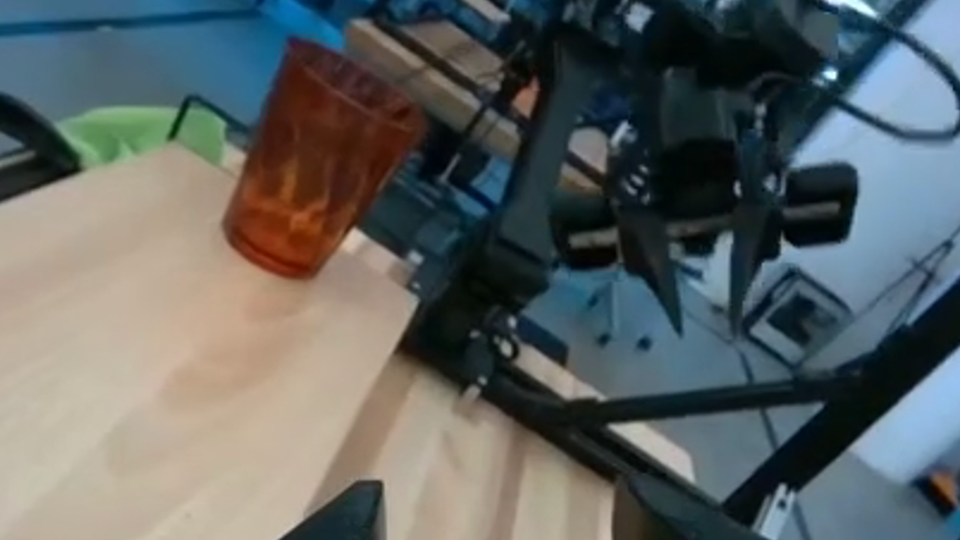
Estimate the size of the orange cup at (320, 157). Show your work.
Physical size: about 13.4 cm
Edges: (265, 269), (365, 68)
Size in the image = sqrt((365 - 265)^2 + (269 - 68)^2) = 225 px
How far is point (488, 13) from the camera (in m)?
2.773
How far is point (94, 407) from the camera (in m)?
0.300
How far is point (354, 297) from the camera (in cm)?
49.2
